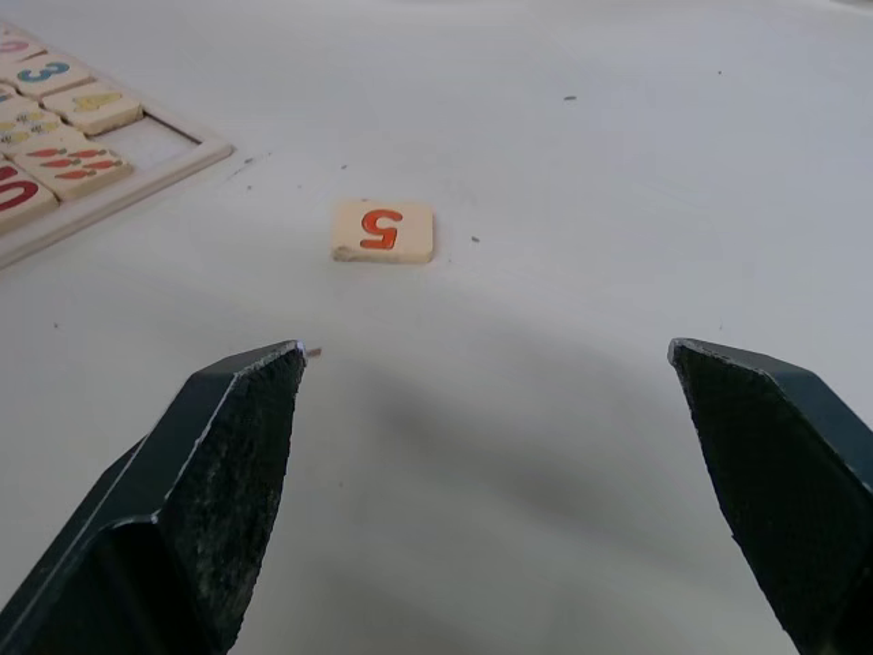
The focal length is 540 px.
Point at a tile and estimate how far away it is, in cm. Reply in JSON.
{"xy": [392, 232], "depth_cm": 18.5}
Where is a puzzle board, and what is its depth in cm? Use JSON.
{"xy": [89, 146], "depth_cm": 20.9}
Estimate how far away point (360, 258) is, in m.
0.18
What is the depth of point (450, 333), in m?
0.16
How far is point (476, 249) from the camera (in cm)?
18.6
